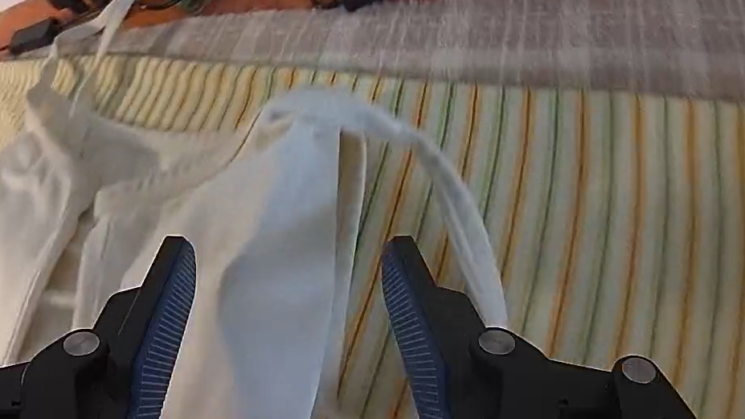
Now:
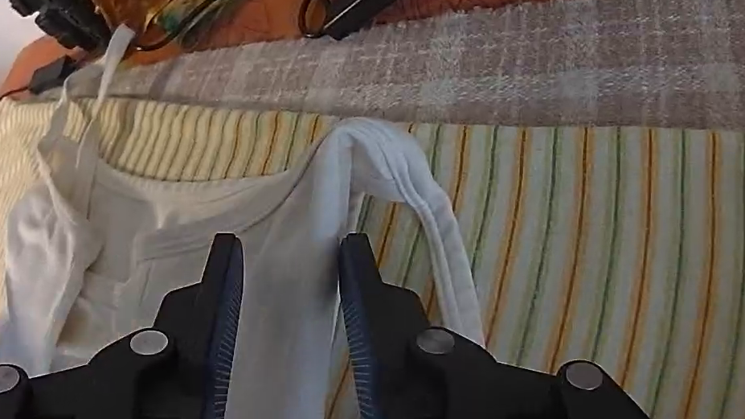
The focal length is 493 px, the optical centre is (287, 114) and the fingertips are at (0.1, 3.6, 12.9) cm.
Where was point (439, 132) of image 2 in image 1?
[452, 90]
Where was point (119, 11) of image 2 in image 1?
out of view
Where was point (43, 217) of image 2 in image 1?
[32, 163]
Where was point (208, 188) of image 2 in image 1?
[217, 138]
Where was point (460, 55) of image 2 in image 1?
[469, 29]
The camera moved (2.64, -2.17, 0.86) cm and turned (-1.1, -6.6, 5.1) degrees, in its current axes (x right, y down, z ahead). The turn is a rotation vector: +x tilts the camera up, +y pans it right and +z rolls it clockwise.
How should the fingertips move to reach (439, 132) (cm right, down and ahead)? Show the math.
Match in image 1: (452, 90)
Lens distortion: small
Corrected for the turn = (452, 90) rotated by (1.1, 6.6, -5.1) degrees = (515, 61)
Shift in x = 515 - 439 = 76 px
Pixels from centre = 515 - 287 = 228 px
Depth = (focal length * move right - pixels from centre * move ahead) / shift = (493 * 2.64 - 228 * 0.86) / 76 = (1301.52 - 196.08) / 76 = 1105.44 / 76 = 14.5 cm
Right of the camera = (x - centre x) * depth / focal length = (439 - 287) * 14.5 / 493 = 4.5 cm
Down from the camera = (y - centre y) * depth / focal length = (132 - 114) * 14.5 / 493 = 0.5 cm
From the fingertips = (right, down, depth) - fingertips = (4.5, 0.5, 14.5) - (0.1, 3.6, 12.9) = (4.4, -3.1, 1.6) cm
Would closing now pinch that exact spot? no
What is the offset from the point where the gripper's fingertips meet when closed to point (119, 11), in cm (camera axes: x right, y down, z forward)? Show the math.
Match in image 1: out of view, so can't triangulate
Estimated depth: about 29.6 cm
Right of the camera: about -10.7 cm
Down from the camera: about -6.5 cm
From the fingertips = (right, down, depth) - fingertips = (-10.7, -6.5, 29.6) - (0.1, 3.6, 12.9) = (-10.8, -10.1, 16.7) cm
Would closing now pinch that exact spot? no
